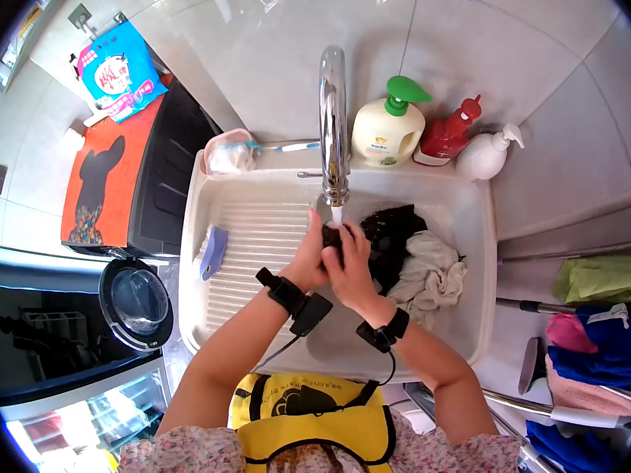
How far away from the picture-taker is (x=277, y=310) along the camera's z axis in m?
0.329

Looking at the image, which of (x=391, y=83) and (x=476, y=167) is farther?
(x=476, y=167)

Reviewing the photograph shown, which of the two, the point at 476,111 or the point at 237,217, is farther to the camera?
the point at 237,217

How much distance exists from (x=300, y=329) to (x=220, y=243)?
0.338 meters

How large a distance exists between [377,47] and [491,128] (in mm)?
276

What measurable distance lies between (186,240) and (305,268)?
37.5 centimetres

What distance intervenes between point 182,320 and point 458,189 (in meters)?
0.789

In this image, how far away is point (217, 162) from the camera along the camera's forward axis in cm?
52.0

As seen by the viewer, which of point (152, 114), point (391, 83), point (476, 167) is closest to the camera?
point (391, 83)

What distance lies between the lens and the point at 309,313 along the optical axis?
344 mm

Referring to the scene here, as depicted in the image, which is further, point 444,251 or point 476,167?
point 444,251

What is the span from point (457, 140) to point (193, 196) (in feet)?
2.043

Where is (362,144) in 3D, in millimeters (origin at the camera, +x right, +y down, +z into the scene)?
(88, -174, 430)

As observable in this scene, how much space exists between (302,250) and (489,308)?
1.547ft

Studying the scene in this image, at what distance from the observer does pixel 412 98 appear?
26.6 centimetres

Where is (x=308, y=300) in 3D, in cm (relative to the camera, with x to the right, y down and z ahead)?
(-1.1, 9.5, 34.8)

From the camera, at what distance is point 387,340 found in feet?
1.141

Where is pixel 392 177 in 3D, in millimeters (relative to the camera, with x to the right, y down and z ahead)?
(201, -155, 598)

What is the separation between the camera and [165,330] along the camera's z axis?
0.941 metres

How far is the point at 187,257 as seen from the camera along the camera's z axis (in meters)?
0.551

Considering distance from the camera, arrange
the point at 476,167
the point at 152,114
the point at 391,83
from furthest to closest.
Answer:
the point at 152,114
the point at 476,167
the point at 391,83

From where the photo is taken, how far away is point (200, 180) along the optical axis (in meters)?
0.580

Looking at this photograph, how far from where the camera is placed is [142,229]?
0.542 meters
